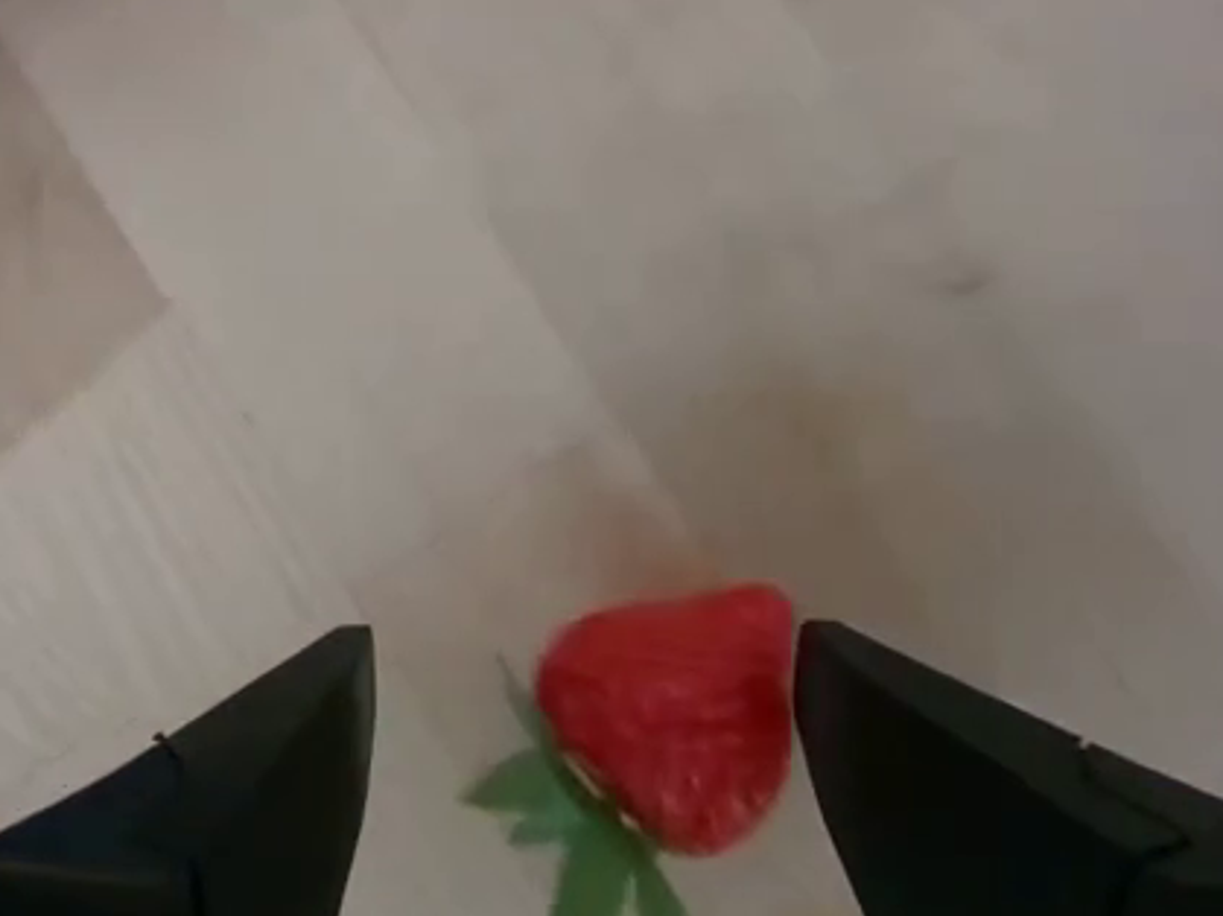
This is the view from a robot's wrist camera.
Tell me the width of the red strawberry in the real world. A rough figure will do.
1 in.
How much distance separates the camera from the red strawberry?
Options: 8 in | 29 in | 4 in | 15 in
4 in
